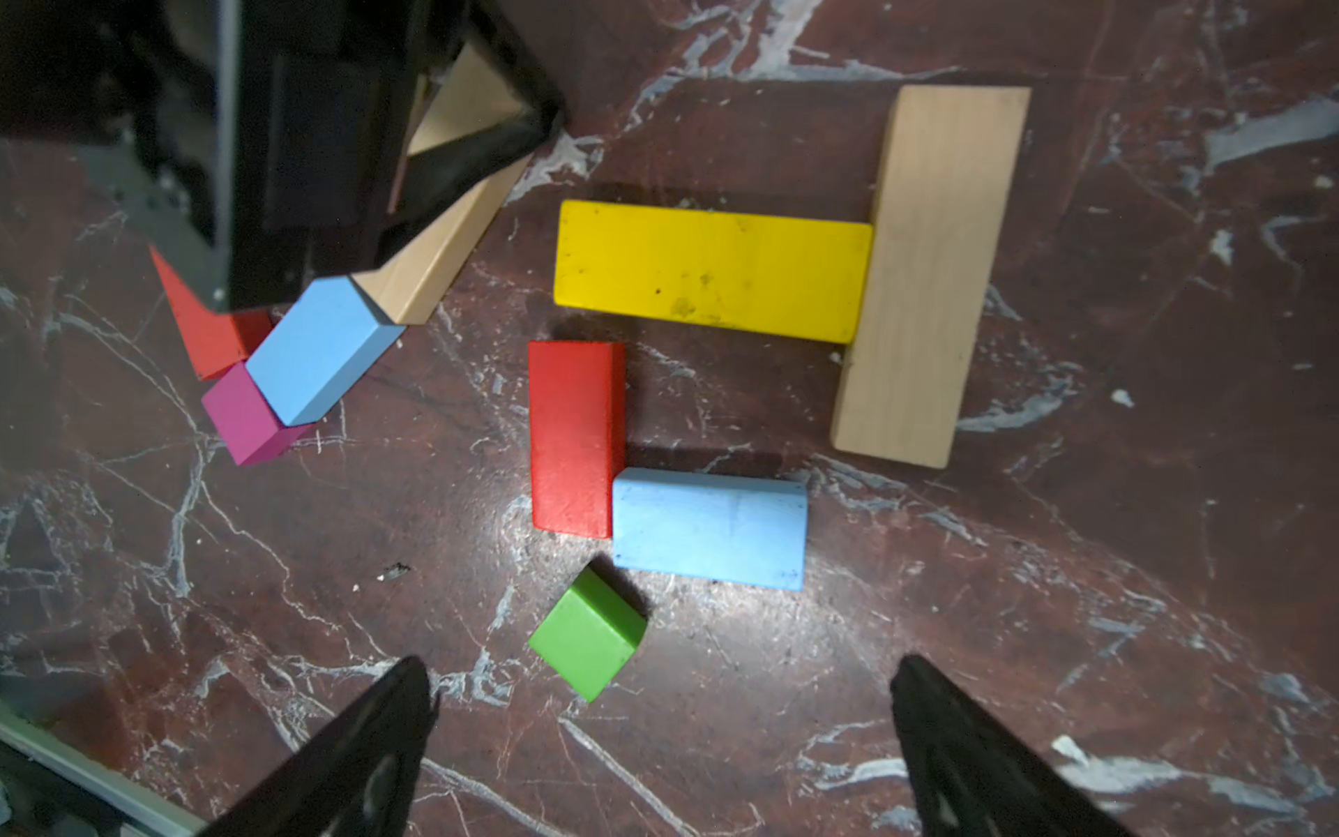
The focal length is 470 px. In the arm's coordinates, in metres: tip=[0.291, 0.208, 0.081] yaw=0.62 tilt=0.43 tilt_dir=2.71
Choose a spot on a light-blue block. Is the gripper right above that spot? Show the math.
Light-blue block: at (713, 527)
Going straight down, the gripper lands at: (700, 566)
Offset right in the image ≈ 0.004 m
Offset up in the image ≈ 0.012 m
Image right, in the arm's axes = (cos(yaw), sin(yaw)) = (cos(0.62), sin(0.62)) = (0.814, 0.581)
Image up, in the arm's axes = (-sin(yaw), cos(yaw)) = (-0.581, 0.814)
Move = offset right · image right + offset up · image up = 0.004 · (0.814, 0.581) + 0.012 · (-0.581, 0.814) = (-0.004, 0.012) m
New position = tip + move = (0.291, 0.208) + (-0.004, 0.012) = (0.287, 0.220) m
Length of the move = √((-0.004)² + 0.012²) = 0.013 m
Lined up (within 0.02 m)? 0.013 < 0.02, so yes
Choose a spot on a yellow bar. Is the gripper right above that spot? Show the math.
Yellow bar: at (764, 274)
Going straight down, the gripper lands at: (700, 566)
Offset right in the image ≈ 0.018 m
Offset up in the image ≈ 0.083 m
Image right, in the arm's axes = (cos(yaw), sin(yaw)) = (cos(0.62), sin(0.62)) = (0.814, 0.581)
Image up, in the arm's axes = (-sin(yaw), cos(yaw)) = (-0.581, 0.814)
Move = offset right · image right + offset up · image up = 0.018 · (0.814, 0.581) + 0.083 · (-0.581, 0.814) = (-0.034, 0.078) m
New position = tip + move = (0.291, 0.208) + (-0.034, 0.078) = (0.257, 0.286) m
Length of the move = √((-0.034)² + 0.078²) = 0.085 m
Lined up (within 0.02 m)? 0.085 ≥ 0.02, so no
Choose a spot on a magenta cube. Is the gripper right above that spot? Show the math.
Magenta cube: at (253, 431)
Going straight down, the gripper lands at: (700, 566)
Offset right in the image ≈ -0.179 m
Offset up in the image ≈ 0.033 m
Image right, in the arm's axes = (cos(yaw), sin(yaw)) = (cos(0.62), sin(0.62)) = (0.814, 0.581)
Image up, in the arm's axes = (-sin(yaw), cos(yaw)) = (-0.581, 0.814)
Move = offset right · image right + offset up · image up = -0.179 · (0.814, 0.581) + 0.033 · (-0.581, 0.814) = (-0.165, -0.077) m
New position = tip + move = (0.291, 0.208) + (-0.165, -0.077) = (0.126, 0.131) m
Length of the move = √((-0.165)² + (-0.077)²) = 0.182 m
Lined up (within 0.02 m)? 0.182 ≥ 0.02, so no
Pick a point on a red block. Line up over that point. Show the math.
Red block: at (579, 446)
Going straight down, the gripper lands at: (700, 566)
Offset right in the image ≈ -0.039 m
Offset up in the image ≈ 0.034 m
Image right, in the arm's axes = (cos(yaw), sin(yaw)) = (cos(0.62), sin(0.62)) = (0.814, 0.581)
Image up, in the arm's axes = (-sin(yaw), cos(yaw)) = (-0.581, 0.814)
Move = offset right · image right + offset up · image up = -0.039 · (0.814, 0.581) + 0.034 · (-0.581, 0.814) = (-0.051, 0.005) m
New position = tip + move = (0.291, 0.208) + (-0.051, 0.005) = (0.240, 0.213) m
Length of the move = √((-0.051)² + 0.005²) = 0.051 m
Already lined up (within 0.02 m)? 0.051 ≥ 0.02, so no
